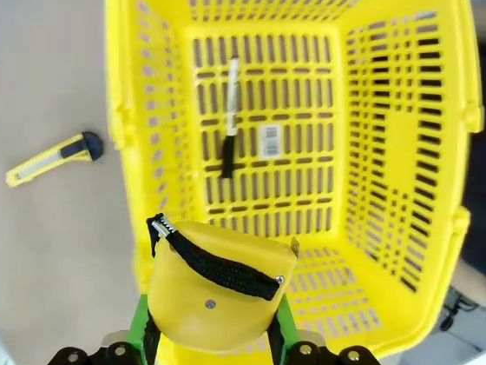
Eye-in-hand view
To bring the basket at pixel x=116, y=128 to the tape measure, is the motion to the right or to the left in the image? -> right
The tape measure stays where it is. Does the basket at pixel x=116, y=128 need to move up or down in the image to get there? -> down
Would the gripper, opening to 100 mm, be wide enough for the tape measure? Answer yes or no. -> Yes
